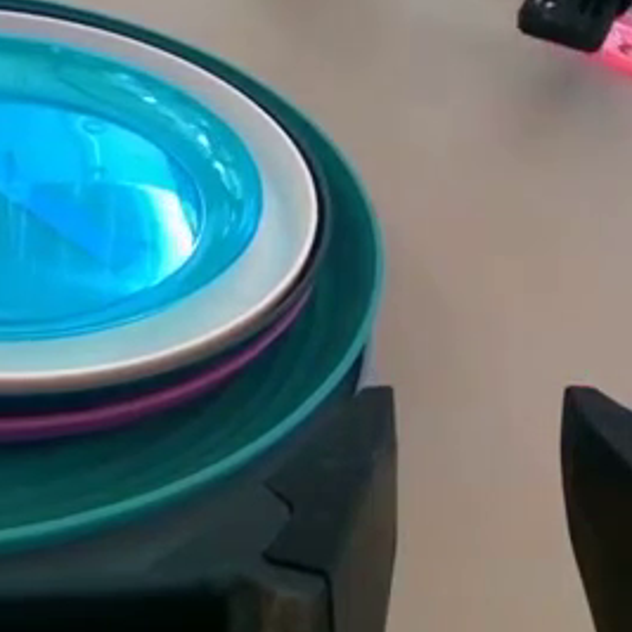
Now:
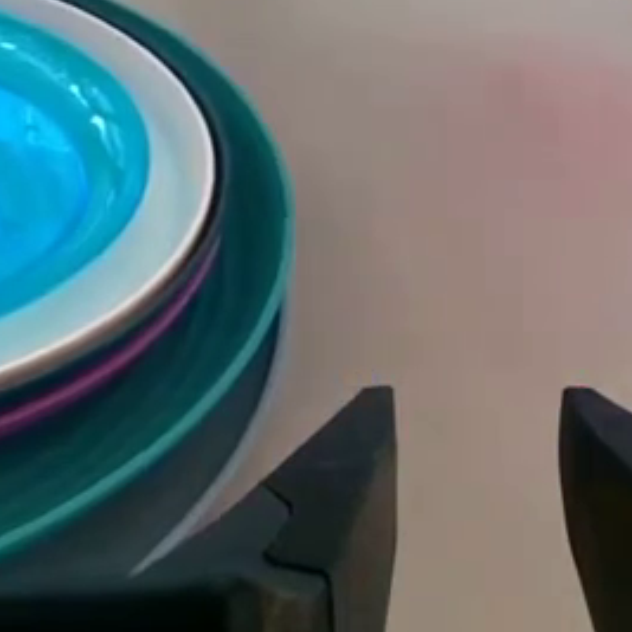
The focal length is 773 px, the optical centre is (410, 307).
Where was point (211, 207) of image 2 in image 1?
[318, 242]
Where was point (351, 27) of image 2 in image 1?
[420, 98]
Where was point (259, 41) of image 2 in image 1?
[340, 107]
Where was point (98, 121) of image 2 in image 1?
[219, 167]
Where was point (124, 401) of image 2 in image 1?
[243, 400]
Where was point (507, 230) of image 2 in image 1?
[560, 285]
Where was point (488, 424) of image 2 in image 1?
[544, 451]
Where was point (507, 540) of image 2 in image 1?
[561, 552]
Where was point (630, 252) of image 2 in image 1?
out of view
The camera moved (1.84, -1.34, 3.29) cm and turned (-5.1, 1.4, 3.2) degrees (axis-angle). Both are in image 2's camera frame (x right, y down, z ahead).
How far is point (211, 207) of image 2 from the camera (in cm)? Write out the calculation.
Match in image 1: (318, 242)
Lens distortion: small
Corrected for the turn = (318, 242) rotated by (5.1, -1.4, -3.2) degrees = (292, 178)
Parallax in x = 292 - 211 = 81 px
Pixels from centre = 292 - 410 = -118 px
Depth = (focal length * move right - pixels from centre * move ahead) / parallax = (773 * 1.84 - (-118) * 3.29) / 81 = (1422.32 - (-388.22)) / 81 = 1810.54 / 81 = 22.4 cm
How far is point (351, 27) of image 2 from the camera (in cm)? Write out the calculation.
Match in image 1: (420, 98)
Lens distortion: small
Corrected for the turn = (420, 98) rotated by (5.1, -1.4, -3.2) degrees = (387, 22)
Parallax in x = 387 - 351 = 36 px
Pixels from centre = 387 - 410 = -23 px
Depth = (focal length * move right - pixels from centre * move ahead) / parallax = (773 * 1.84 - (-23) * 3.29) / 36 = (1422.32 - (-75.67)) / 36 = 1497.99 / 36 = 41.6 cm
